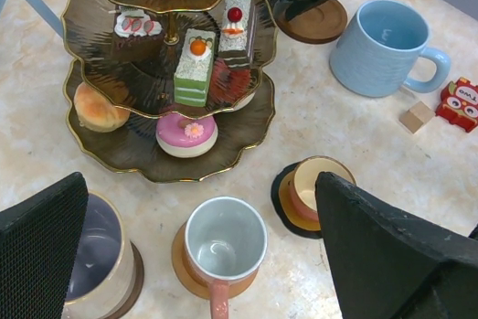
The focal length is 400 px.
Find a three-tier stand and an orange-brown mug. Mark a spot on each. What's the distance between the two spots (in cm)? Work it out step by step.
Three-tier stand: at (131, 79), depth ≈ 36.3 cm
Orange-brown mug: at (301, 174), depth ≈ 39.7 cm
Difference in the image plane ≈ 18.8 cm
Depth difference = 39.7 - 36.3 = 3.4 cm
Total distance = √(difference in the image plane² + depth difference²) = √(18.8² + 3.4²) = 19.1 cm
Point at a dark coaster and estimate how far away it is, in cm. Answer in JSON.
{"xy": [303, 227], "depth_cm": 42.1}
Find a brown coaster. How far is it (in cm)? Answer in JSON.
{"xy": [316, 27], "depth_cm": 58.1}
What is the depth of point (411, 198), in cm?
45.1
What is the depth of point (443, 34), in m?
0.598
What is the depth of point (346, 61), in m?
0.513
